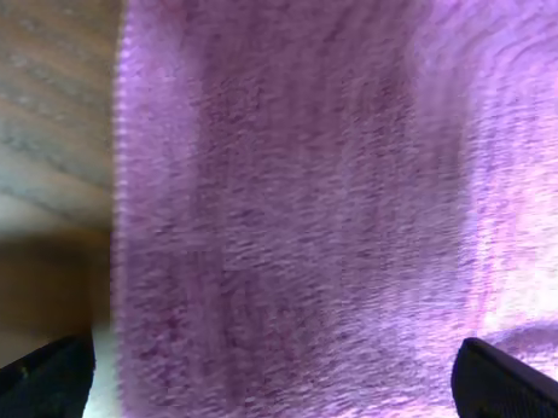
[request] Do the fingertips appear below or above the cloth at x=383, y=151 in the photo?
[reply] below
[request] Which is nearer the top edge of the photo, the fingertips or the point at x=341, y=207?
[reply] the point at x=341, y=207
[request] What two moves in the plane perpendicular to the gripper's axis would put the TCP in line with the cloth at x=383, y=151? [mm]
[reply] 35mm right, then 39mm up
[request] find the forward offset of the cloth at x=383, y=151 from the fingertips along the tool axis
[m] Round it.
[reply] approximately 0.04m
